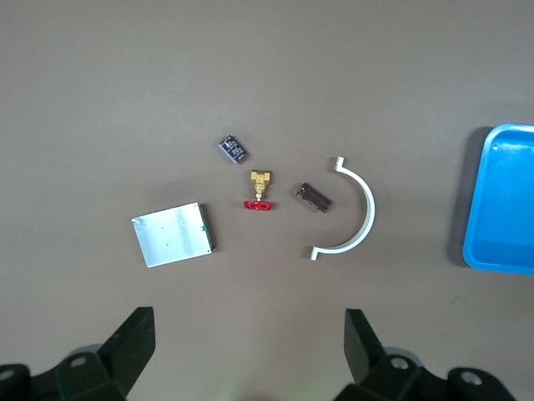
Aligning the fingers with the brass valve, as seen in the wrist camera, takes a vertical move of 7cm up.
